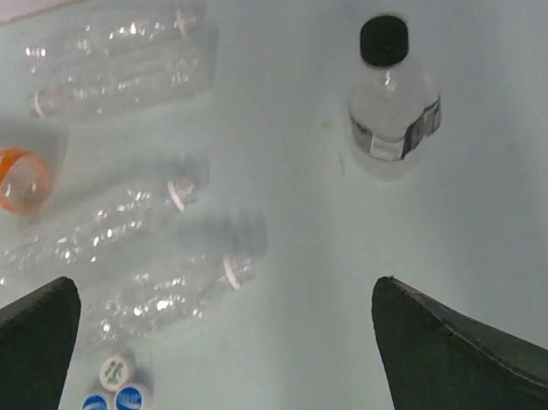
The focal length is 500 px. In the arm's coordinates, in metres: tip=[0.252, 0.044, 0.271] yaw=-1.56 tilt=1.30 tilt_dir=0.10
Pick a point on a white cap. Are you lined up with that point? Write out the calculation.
White cap: pixel (118, 366)
Spot straight below the gripper: (338, 377)
Gap right in the image ≈ -0.188 m
Gap up in the image ≈ 0.016 m
Image right, in the arm's axes = (cos(yaw), sin(yaw)) = (cos(-1.56), sin(-1.56)) = (0.011, -1.000)
Image up, in the arm's axes = (-sin(yaw), cos(yaw)) = (1.000, 0.011)
Move = gap right × image right + gap up × image up = -0.188 × (0.011, -1.000) + 0.016 × (1.000, 0.011) = (0.014, 0.188) m
Goal = tip + move = (0.252, 0.044) + (0.014, 0.188) = (0.266, 0.232) m
Length of the move = √(0.014² + 0.188²) = 0.189 m
Lined up (within 0.02 m)? 0.189 ≥ 0.02, so no
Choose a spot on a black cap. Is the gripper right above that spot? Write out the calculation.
Black cap: pixel (385, 28)
Spot straight below the gripper: (338, 377)
Gap right in the image ≈ 0.067 m
Gap up in the image ≈ 0.189 m
Image right, in the arm's axes = (cos(yaw), sin(yaw)) = (cos(-1.56), sin(-1.56)) = (0.011, -1.000)
Image up, in the arm's axes = (-sin(yaw), cos(yaw)) = (1.000, 0.011)
Move = gap right × image right + gap up × image up = 0.067 × (0.011, -1.000) + 0.189 × (1.000, 0.011) = (0.190, -0.065) m
Goal = tip + move = (0.252, 0.044) + (0.190, -0.065) = (0.442, -0.021) m
Length of the move = √(0.190² + (-0.065)²) = 0.201 m
Lined up (within 0.02 m)? 0.201 ≥ 0.02, so no
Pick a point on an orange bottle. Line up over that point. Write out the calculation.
Orange bottle: pixel (4, 173)
Spot straight below the gripper: (338, 377)
Gap right in the image ≈ -0.305 m
Gap up in the image ≈ 0.204 m
Image right, in the arm's axes = (cos(yaw), sin(yaw)) = (cos(-1.56), sin(-1.56)) = (0.011, -1.000)
Image up, in the arm's axes = (-sin(yaw), cos(yaw)) = (1.000, 0.011)
Move = gap right × image right + gap up × image up = -0.305 × (0.011, -1.000) + 0.204 × (1.000, 0.011) = (0.201, 0.307) m
Goal = tip + move = (0.252, 0.044) + (0.201, 0.307) = (0.453, 0.351) m
Length of the move = √(0.201² + 0.307²) = 0.367 m
Lined up to begin with (within 0.02 m)? 0.367 ≥ 0.02, so no
